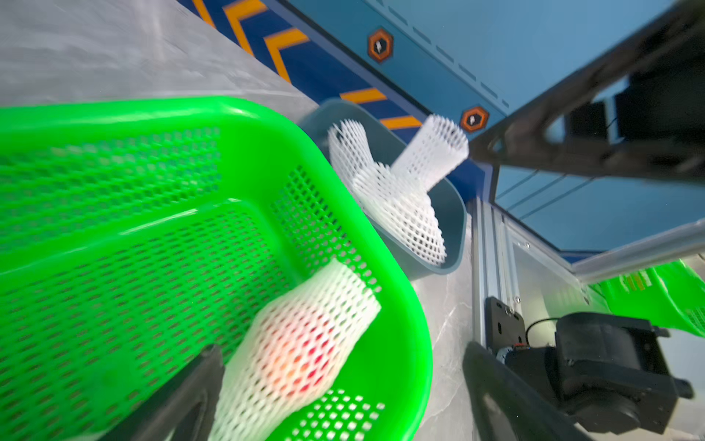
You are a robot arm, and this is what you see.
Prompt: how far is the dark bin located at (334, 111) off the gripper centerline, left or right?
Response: About 1.4 cm to the left, I think.

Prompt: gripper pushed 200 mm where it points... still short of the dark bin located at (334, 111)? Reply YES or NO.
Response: YES

